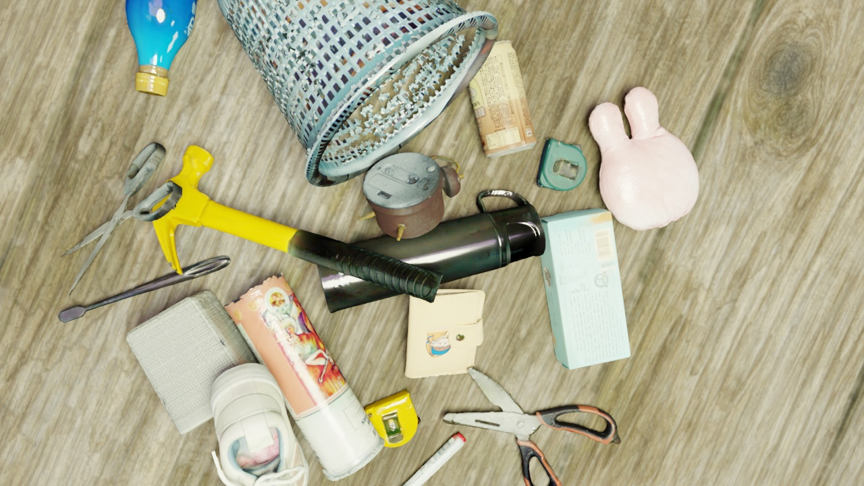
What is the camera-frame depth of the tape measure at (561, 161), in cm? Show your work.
Edge pixels: (568, 143), (557, 190)
Actual span parallel to the image plane ≈ 5.5 cm
Apparent span = √((568 − 557)² + (190 − 143)²) = 48 px
Focal length ≈ 620 px
Depth = focal length × actual span / apparent span = 620 × 5.5 / 48 = 71.0 cm
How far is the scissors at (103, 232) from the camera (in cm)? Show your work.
Edge pixels: (160, 144), (69, 293)
Actual span parallel to the image plane ≈ 17.6 cm
Apparent span = √((160 − 69)² + (293 − 144)²) = 175 px
Depth = focal length × actual span / apparent span = 620 × 17.6 / 175 = 62.4 cm
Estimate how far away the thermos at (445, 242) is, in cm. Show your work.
Edge pixels: (322, 284), (539, 215)
Actual span parallel to the image plane ≈ 25.0 cm
Apparent span = √((539 − 322)² + (284 − 215)²) = 228 px
Depth = focal length × actual span / apparent span = 620 × 25.0 / 228 = 68.0 cm
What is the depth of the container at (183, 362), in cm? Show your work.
Edge pixels: (151, 317), (211, 419)
Actual span parallel to the image plane ≈ 12.2 cm
Apparent span = √((211 − 151)² + (419 − 317)²) = 118 px
Depth = focal length × actual span / apparent span = 620 × 12.2 / 118 = 64.1 cm
